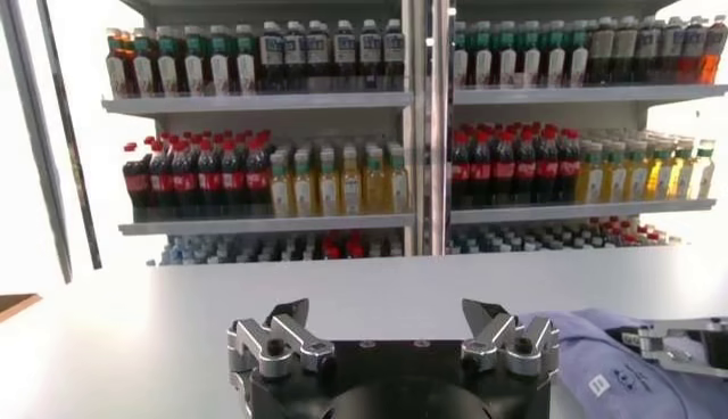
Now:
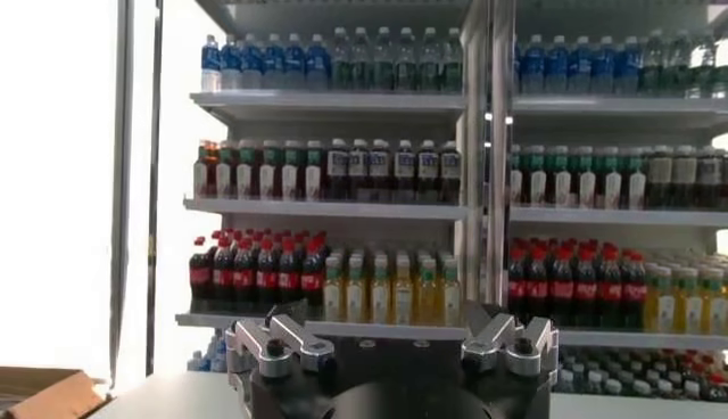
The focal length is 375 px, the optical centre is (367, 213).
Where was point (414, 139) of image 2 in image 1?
[354, 19]
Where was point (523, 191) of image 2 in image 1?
[469, 73]
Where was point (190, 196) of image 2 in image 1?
[109, 97]
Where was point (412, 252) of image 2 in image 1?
[359, 143]
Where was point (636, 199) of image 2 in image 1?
[577, 76]
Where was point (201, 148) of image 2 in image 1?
[111, 39]
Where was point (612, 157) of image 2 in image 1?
[557, 32]
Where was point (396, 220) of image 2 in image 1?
[342, 114]
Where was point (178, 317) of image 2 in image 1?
[121, 227]
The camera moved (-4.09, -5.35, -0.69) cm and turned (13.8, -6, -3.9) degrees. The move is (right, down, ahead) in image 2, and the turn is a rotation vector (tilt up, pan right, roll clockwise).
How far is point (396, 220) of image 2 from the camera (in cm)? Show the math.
Same point in image 1: (342, 114)
Lens distortion: small
Corrected for the turn = (342, 114) rotated by (-13.8, 6, 3.9) degrees = (385, 206)
Shift in y = 206 - 220 = -14 px
Pixels from centre = 206 - 213 = -7 px
Depth = (focal length · move down - pixels from centre · move ahead) / shift = (375 · (-5.35) - (-7) · (-0.69)) / (-14) = (-2006.25 - 4.83) / (-14) = -2011.08 / (-14) = 143.6 cm
